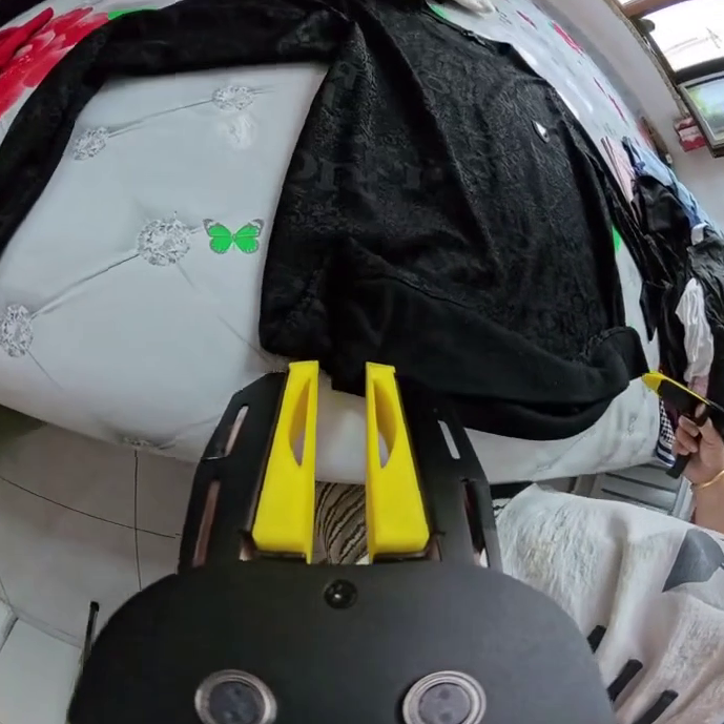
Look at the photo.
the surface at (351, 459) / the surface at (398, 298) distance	0.118 m
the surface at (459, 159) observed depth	0.250 m
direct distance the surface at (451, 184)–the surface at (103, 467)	1.184 m
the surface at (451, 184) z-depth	0.240 m
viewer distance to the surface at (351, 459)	0.206 m
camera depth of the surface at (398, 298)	0.197 m
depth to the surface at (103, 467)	0.717 m
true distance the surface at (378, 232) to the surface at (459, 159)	0.142 m
